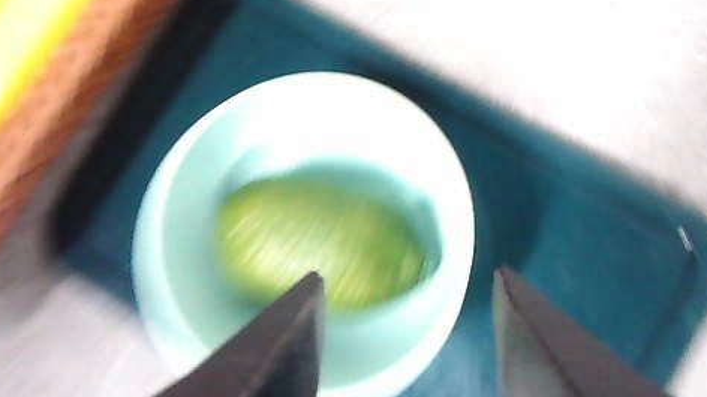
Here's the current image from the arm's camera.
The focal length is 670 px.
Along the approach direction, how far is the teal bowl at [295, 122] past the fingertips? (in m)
Estimated 0.142 meters.
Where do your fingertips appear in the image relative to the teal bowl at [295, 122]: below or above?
The fingertips appear below the teal bowl at [295, 122] in the image.
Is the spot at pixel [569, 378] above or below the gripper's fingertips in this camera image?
The spot at pixel [569, 378] appears below the gripper's fingertips in the camera image.
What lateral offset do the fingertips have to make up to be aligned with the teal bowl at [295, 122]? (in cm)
From here, 4.3 centimeters left.
